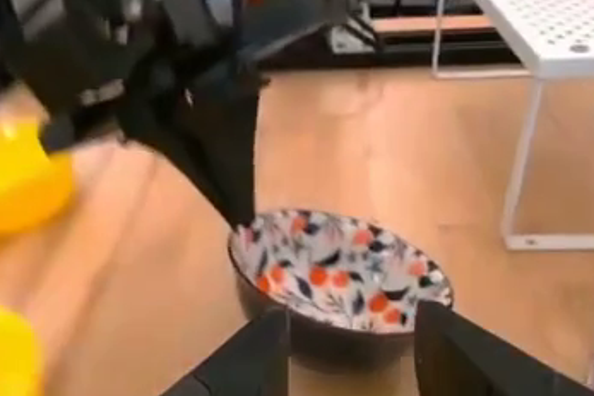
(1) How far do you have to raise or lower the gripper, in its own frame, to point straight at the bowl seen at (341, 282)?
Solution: down by 8.5 centimeters
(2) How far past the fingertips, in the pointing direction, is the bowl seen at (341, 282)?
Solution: 19.7 centimeters
